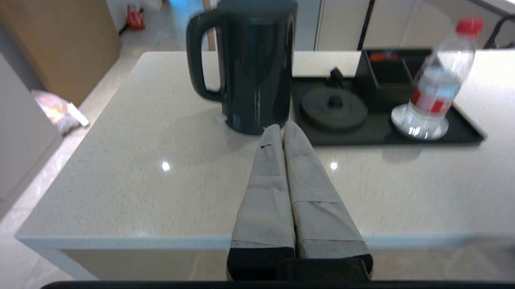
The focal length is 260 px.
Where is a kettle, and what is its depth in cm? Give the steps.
Position in the image: (258, 68)
Endpoints: (187, 60), (292, 69)
Size in the image = sqrt((292 - 187)^2 + (69 - 60)^2) = 105 px
Actual size ≈ 18.0 cm
Depth = focal length * actual size / size in the image = 260 * 18.0 / 105 = 44.6 cm
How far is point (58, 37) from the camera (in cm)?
180.7
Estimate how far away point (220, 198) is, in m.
0.42
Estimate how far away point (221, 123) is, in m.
0.55
